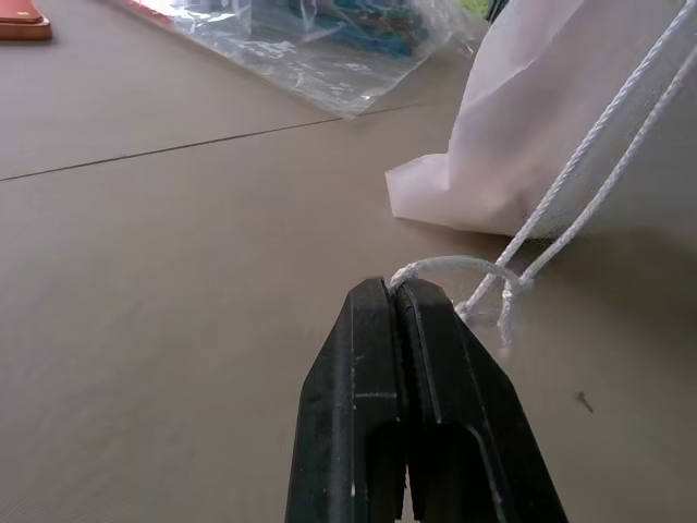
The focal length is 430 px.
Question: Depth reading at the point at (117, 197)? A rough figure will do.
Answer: 174 millimeters

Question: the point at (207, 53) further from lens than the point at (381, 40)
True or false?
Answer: false

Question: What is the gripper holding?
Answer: The gripper is holding a white cord between its tips.

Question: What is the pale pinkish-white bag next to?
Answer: A clear plastic bag

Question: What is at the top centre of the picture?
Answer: A clear plastic bag

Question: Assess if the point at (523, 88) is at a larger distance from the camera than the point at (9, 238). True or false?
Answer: true

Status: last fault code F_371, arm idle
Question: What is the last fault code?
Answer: F_371

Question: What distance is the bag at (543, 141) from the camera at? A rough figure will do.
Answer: 203 millimeters

